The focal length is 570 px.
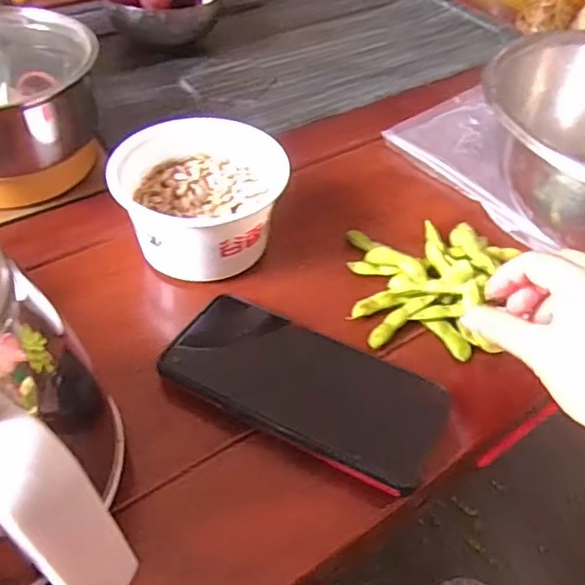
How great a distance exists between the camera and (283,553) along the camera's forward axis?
27.5 cm

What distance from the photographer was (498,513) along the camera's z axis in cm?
101.9

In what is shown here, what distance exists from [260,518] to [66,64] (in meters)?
0.384

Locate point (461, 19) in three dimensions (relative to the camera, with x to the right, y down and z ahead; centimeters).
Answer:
(22.3, -36.1, 75.8)

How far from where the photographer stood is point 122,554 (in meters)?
0.219

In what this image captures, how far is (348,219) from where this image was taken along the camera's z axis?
46.5cm

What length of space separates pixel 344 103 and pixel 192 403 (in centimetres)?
37.4

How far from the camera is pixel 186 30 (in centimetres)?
64.0

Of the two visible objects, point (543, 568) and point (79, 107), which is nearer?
point (79, 107)

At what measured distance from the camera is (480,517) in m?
1.021

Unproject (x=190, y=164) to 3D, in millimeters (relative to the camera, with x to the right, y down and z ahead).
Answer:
(-76, -96, 428)

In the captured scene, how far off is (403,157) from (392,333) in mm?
205

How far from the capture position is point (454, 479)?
1053 mm

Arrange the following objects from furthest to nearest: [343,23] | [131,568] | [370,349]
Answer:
[343,23], [370,349], [131,568]

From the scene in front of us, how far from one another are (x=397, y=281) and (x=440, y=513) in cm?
76.4

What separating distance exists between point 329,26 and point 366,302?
501 mm

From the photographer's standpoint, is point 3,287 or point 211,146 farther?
point 211,146

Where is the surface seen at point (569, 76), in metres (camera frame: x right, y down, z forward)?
(0.222, -0.173, 0.460)

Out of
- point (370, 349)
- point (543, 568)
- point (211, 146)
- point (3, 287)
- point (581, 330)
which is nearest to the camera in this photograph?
point (3, 287)

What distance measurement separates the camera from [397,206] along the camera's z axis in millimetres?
479

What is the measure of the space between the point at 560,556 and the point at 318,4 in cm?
96.4

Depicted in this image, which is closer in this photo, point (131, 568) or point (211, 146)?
point (131, 568)

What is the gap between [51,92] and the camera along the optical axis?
16.54 inches
